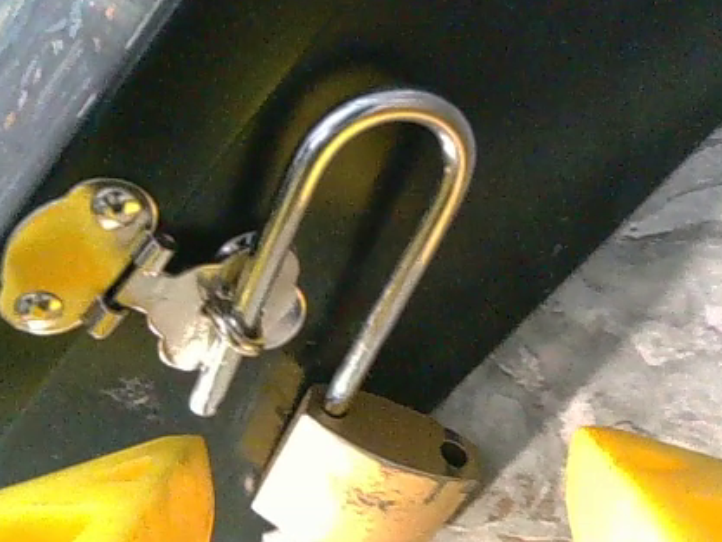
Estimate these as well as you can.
If the hasp at (70, 251) were moved slightly rightward in the frame, would it get farther from the brass padlock at (354, 487) in the image? Return JSON.
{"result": "no"}
To pan the camera from the brass padlock at (354, 487) toward the hasp at (70, 251), which way should it turn, right or left? Return JSON.
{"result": "left"}
